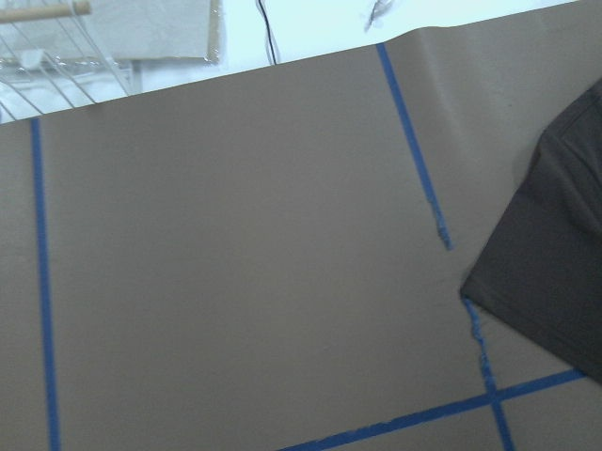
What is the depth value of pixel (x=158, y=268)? About 0.450 m from the camera.
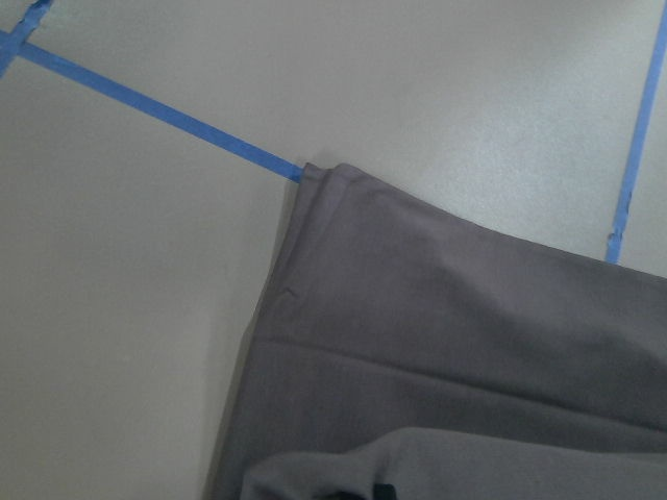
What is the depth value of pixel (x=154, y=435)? About 0.257 m from the camera.
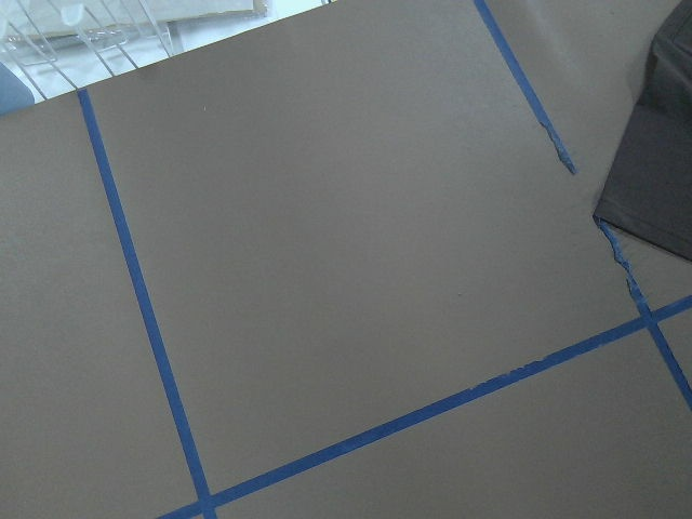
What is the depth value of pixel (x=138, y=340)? About 0.435 m from the camera.
